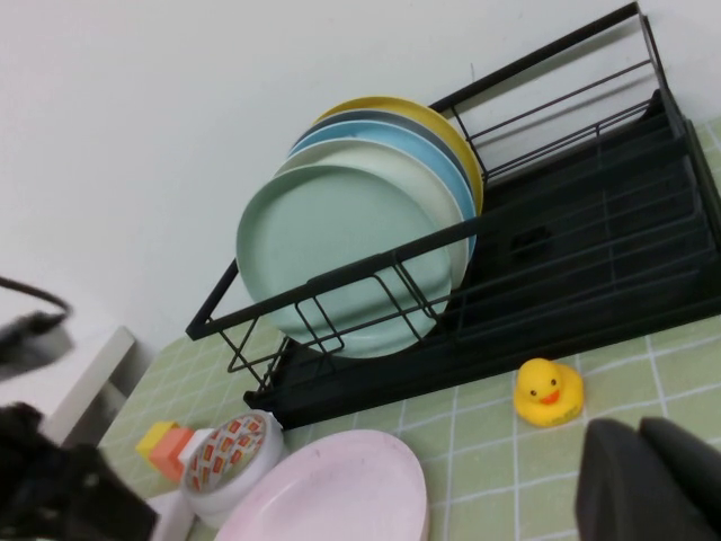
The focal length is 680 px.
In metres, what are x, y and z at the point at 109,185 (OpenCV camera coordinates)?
(-0.306, -0.123, 0.847)

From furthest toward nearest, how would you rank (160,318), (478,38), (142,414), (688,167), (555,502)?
1. (160,318)
2. (142,414)
3. (478,38)
4. (688,167)
5. (555,502)

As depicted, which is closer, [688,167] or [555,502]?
[555,502]

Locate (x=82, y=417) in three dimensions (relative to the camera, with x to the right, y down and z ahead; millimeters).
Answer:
(-376, 181, 941)

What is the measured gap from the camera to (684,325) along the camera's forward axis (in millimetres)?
468

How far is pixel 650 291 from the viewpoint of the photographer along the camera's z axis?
475 millimetres

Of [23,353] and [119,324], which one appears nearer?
[23,353]

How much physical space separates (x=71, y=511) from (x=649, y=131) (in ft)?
1.88

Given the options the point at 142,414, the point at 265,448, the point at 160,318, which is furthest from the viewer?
the point at 160,318

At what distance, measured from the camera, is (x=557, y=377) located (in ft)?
1.46

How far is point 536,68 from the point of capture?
0.66m

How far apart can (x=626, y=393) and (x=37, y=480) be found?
35.4cm

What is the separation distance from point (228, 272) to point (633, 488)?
0.56 m

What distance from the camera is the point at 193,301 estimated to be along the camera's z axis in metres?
0.94

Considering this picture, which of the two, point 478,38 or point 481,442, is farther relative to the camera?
point 478,38

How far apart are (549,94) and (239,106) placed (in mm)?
321

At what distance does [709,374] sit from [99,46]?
654 millimetres

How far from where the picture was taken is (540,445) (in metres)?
0.45

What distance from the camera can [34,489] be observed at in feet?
1.18

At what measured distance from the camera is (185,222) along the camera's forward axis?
85.5 centimetres

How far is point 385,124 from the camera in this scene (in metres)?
0.54

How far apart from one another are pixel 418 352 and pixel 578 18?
1.091 ft

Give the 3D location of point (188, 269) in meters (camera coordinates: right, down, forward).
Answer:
(-0.223, -0.021, 0.902)
